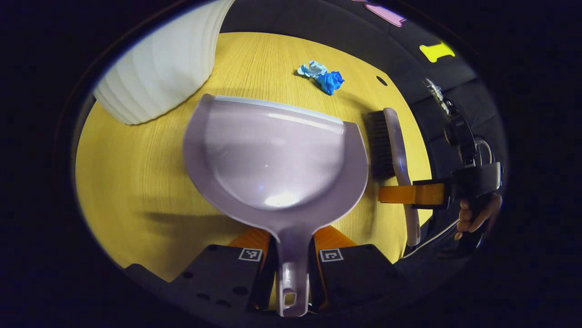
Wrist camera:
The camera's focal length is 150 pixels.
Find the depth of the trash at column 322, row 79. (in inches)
7.8 in
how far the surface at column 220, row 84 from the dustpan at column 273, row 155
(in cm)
14.9 cm
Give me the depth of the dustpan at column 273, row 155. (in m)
0.158 m
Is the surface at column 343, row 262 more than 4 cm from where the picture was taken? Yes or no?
yes
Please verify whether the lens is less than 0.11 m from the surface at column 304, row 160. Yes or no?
no
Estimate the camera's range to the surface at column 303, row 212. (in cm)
13.9 cm
